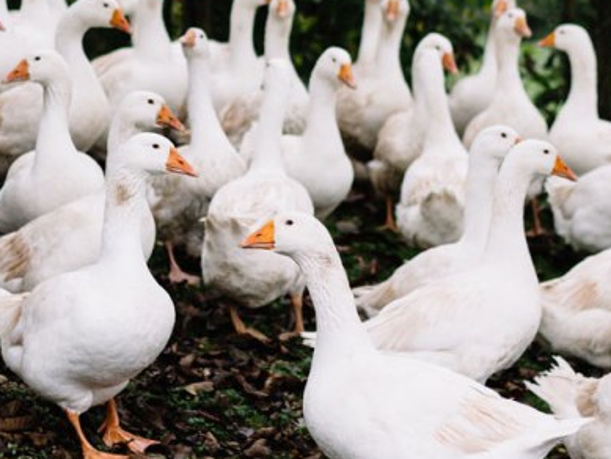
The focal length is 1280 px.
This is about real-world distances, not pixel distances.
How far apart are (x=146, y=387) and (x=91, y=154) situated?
3081mm

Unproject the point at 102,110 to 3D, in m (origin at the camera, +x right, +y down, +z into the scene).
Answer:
(-1.33, -0.78, 8.46)

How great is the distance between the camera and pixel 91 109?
27.4 ft

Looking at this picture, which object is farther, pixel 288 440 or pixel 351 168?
pixel 351 168

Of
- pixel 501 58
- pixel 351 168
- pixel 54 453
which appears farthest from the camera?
pixel 501 58

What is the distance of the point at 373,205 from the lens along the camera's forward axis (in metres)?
9.89

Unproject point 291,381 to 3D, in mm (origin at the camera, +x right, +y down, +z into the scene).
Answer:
(-73, 798, 6769)

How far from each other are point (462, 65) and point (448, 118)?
3.89 m

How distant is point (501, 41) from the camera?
31.7ft

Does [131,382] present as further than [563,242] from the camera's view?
No

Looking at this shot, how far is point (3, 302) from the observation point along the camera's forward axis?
5994 mm

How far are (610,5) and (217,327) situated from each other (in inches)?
233

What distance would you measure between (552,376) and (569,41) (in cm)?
425

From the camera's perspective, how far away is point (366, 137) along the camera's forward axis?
9.89m

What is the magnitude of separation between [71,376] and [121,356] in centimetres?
24

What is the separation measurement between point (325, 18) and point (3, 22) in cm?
391

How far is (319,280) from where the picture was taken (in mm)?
5079

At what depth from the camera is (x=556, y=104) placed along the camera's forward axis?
12.0 metres

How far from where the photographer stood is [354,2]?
11.6 meters

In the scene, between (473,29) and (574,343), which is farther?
(473,29)

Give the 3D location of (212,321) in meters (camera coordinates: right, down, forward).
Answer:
(-0.53, 0.53, 7.43)

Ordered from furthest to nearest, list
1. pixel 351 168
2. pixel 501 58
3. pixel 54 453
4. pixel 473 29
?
pixel 473 29 → pixel 501 58 → pixel 351 168 → pixel 54 453

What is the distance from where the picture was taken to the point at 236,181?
288 inches
